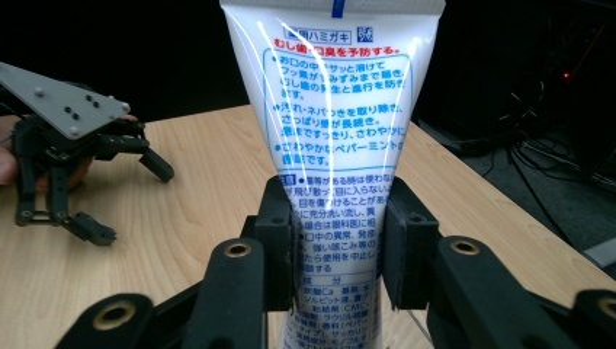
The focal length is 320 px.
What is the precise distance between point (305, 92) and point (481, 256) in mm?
52

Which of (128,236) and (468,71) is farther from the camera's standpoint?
(468,71)

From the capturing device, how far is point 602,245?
1194mm

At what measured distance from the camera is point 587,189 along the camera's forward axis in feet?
4.715

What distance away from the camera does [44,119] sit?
261 millimetres

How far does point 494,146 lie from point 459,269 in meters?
1.762

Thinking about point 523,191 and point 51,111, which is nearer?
point 51,111

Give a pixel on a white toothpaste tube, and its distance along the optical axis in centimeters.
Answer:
(337, 124), 7.6 centimeters

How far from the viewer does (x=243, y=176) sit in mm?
386

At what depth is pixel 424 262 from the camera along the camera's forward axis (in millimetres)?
73

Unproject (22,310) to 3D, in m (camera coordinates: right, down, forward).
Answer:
(-0.228, 0.109, 0.251)

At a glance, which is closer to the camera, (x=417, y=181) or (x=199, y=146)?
(x=417, y=181)

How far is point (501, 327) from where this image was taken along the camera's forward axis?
0.156ft

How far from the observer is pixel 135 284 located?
0.274m

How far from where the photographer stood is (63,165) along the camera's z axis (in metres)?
0.283

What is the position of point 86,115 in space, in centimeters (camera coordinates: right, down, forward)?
(-18.5, -4.9, 26.2)

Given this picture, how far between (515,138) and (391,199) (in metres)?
1.820

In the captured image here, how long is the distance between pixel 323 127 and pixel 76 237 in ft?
1.094
